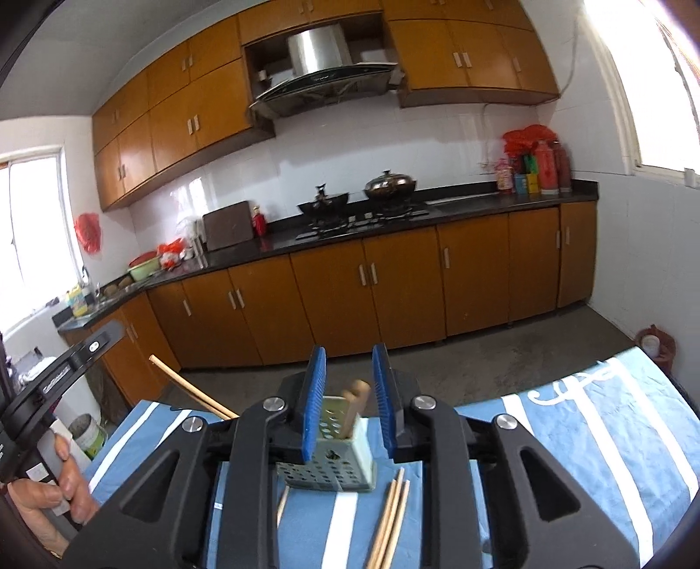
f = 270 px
Depth-wise, the spot at (405, 229) exceeds the green holder at (337, 460) by 1.04m.
The z-distance from the camera to the spot at (350, 201) is 1.82m.
The spot at (368, 118) has a depth from the camera of 1.61m.
Of the spot at (392, 266) and the spot at (383, 114), the camera is farther from the spot at (383, 114).
From the viewpoint of this photo, the spot at (245, 249) is 1.61m away.
In this image, the depth of the spot at (180, 170) is roughly 1.63m.
